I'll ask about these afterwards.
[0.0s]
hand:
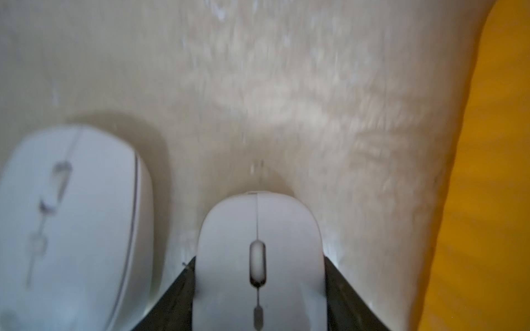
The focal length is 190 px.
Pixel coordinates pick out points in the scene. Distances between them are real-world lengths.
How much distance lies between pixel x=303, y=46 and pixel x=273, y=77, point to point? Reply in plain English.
Approximately 0.020 m.
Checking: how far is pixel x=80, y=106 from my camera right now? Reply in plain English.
It's roughly 0.090 m from the lens.
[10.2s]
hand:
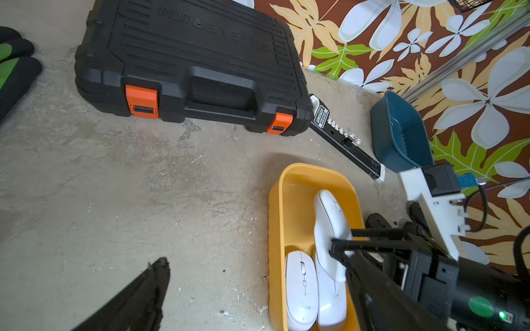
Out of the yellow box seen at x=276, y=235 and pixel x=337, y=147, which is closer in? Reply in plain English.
It looks like the yellow box seen at x=276, y=235 is nearer.
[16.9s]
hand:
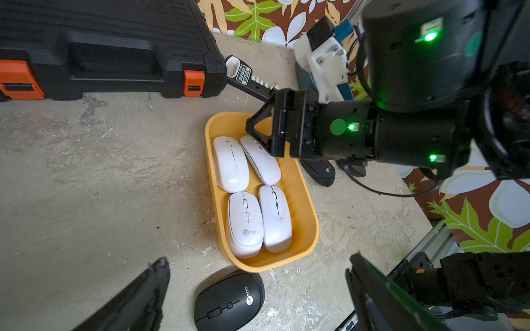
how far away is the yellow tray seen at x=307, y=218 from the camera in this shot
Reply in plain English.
0.308 m, roughly.
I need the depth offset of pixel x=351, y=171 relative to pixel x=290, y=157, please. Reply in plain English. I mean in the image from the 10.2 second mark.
By about 0.064 m.
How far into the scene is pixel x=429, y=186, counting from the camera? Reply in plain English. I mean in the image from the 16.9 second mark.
Its depth is about 0.615 m.
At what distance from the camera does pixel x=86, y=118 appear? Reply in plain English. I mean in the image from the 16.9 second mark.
It's 0.292 m away.
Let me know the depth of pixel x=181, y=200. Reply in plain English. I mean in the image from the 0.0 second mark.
That's 0.096 m.
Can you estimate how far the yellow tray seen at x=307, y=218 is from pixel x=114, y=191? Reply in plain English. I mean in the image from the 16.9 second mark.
It's about 0.292 m.
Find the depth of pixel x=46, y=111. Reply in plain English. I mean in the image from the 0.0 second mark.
The depth is 0.089 m.
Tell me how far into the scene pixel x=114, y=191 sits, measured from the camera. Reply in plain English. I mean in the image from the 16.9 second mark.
Somewhere near 0.263 m.
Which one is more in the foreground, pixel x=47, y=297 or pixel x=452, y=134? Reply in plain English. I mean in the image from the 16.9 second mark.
Closer: pixel x=452, y=134
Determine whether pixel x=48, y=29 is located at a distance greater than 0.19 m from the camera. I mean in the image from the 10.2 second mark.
yes
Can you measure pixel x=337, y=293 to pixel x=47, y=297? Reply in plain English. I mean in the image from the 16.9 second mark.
Around 0.400 m, point to point.
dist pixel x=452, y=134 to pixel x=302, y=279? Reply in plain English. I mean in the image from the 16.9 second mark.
It's about 0.294 m.
